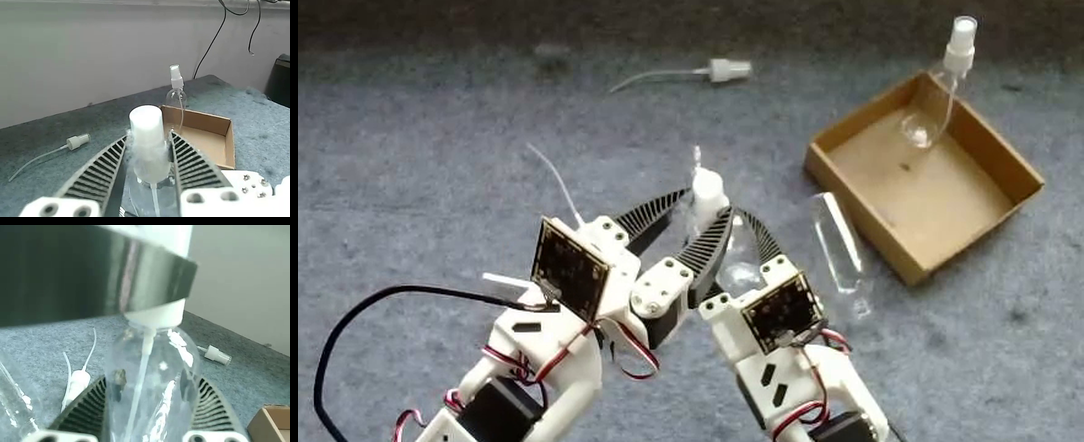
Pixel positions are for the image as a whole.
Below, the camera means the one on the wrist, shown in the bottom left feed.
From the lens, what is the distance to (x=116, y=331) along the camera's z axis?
370mm

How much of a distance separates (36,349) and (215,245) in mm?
373

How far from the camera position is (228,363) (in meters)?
0.347

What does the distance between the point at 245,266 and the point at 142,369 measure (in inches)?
15.42

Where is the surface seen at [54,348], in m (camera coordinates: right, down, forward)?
(-0.141, 0.021, 0.302)

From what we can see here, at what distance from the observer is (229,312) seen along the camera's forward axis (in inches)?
17.66

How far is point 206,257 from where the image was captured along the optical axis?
42.8 cm

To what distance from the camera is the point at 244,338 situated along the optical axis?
1.458 ft

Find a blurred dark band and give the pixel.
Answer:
(91,279)

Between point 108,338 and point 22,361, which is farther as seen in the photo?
point 108,338

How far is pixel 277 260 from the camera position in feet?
1.207

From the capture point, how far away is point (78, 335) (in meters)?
0.335

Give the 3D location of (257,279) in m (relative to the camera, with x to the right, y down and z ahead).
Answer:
(0.206, -0.105, 0.397)

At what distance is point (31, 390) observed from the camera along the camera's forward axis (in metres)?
0.238

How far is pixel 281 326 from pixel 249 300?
0.082 m

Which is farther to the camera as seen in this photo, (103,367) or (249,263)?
(249,263)

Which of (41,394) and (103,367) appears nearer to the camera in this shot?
(41,394)

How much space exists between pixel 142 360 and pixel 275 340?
1.393ft
